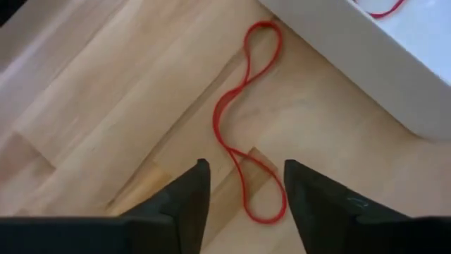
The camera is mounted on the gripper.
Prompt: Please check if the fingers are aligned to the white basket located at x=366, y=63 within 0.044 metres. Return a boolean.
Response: False

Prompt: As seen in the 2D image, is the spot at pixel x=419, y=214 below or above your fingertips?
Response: Below

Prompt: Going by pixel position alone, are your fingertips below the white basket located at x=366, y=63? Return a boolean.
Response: True

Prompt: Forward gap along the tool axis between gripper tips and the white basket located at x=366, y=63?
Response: 1.3 inches

